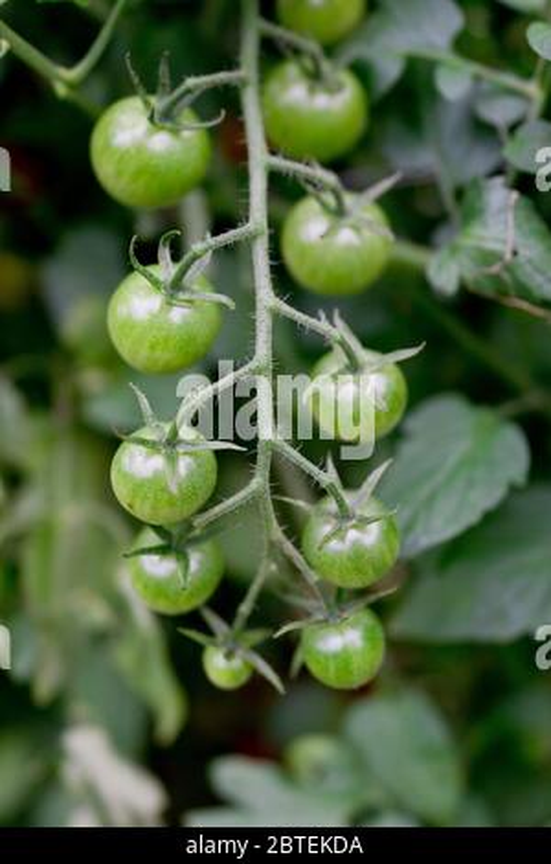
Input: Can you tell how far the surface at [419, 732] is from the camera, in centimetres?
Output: 50.2
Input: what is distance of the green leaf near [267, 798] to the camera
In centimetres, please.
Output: 48.4
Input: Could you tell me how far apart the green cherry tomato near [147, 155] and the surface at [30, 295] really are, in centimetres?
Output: 16.7
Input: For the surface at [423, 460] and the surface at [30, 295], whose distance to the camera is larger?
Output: surface at [30, 295]
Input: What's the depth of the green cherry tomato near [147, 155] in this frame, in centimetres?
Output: 39.0
